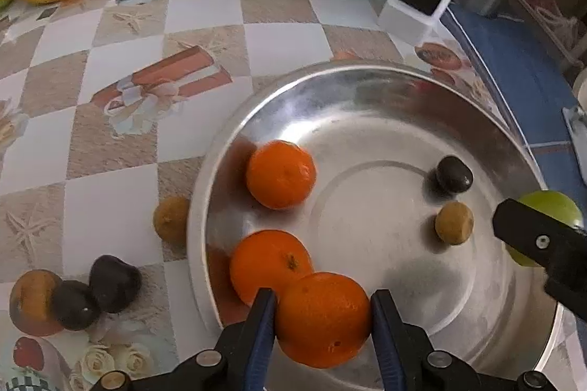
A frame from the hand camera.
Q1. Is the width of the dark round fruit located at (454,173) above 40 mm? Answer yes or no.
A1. no

